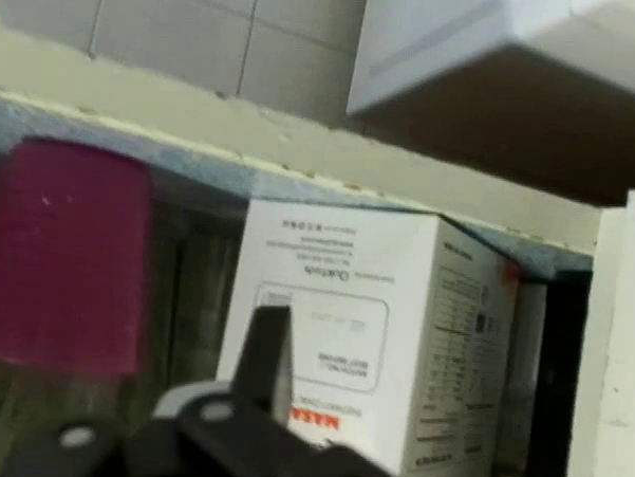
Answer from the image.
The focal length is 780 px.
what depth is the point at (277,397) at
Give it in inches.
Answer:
about 5.1 inches
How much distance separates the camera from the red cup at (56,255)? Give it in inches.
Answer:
about 11.6 inches
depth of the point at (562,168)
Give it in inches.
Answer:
about 21.8 inches
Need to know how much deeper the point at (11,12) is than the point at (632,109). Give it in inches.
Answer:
about 4.5 inches
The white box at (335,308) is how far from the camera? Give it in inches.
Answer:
about 13.0 inches
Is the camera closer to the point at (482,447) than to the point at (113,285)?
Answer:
nope
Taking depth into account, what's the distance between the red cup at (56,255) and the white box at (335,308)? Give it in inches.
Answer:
about 4.5 inches
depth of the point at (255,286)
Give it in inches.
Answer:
about 13.9 inches
